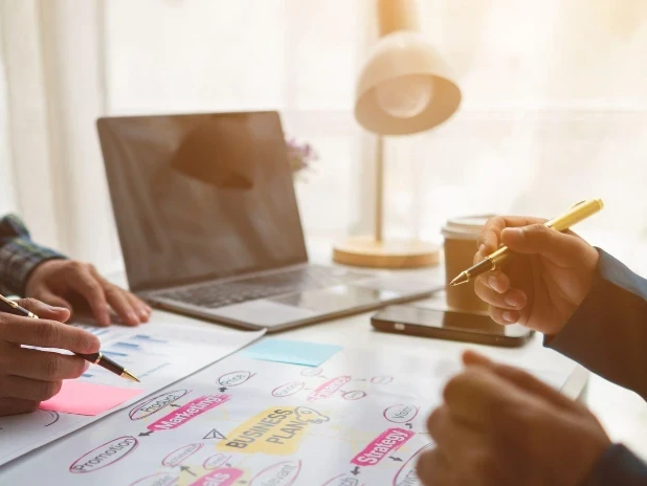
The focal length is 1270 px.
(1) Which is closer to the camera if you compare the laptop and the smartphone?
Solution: the smartphone
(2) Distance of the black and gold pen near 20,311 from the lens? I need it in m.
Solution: about 0.98 meters
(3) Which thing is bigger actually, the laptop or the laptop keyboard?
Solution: the laptop
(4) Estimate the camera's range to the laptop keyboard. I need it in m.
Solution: about 1.35 meters
